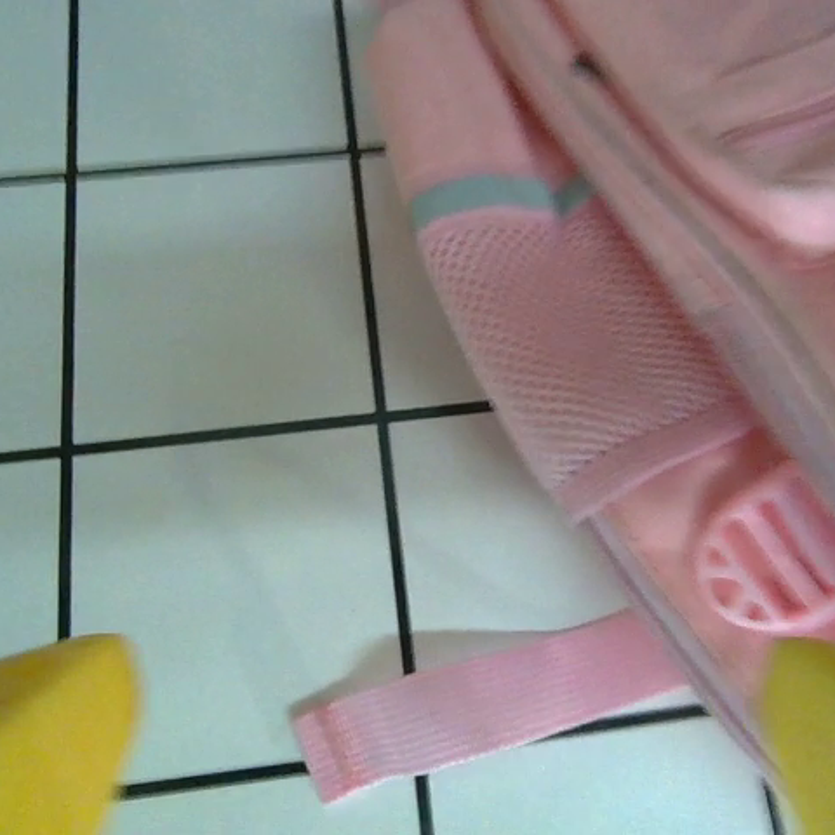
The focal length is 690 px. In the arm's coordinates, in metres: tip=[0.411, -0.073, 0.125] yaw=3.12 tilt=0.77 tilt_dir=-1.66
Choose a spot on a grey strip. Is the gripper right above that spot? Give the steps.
Grey strip: pixel (486, 197)
Going straight down, the gripper lands at: (417, 653)
Gap right in the picture ≈ 0.015 m
Gap up in the picture ≈ 0.118 m
Picture right, in the arm's axes = (cos(yaw), sin(yaw)) = (cos(3.12), sin(3.12)) = (-1.000, 0.022)
Picture up, in the arm's axes = (-sin(yaw), cos(yaw)) = (-0.022, -1.000)
Move = gap right * picture right + gap up * picture up = 0.015 * (-1.000, 0.022) + 0.118 * (-0.022, -1.000) = (-0.018, -0.118) m
Goal = tip + move = (0.411, -0.073) + (-0.018, -0.118) = (0.393, -0.191) m
Length of the move = sqrt((-0.018)^2 + (-0.118)^2) = 0.119 m
Lined up (within 0.02 m)? 0.119 >= 0.02, so no
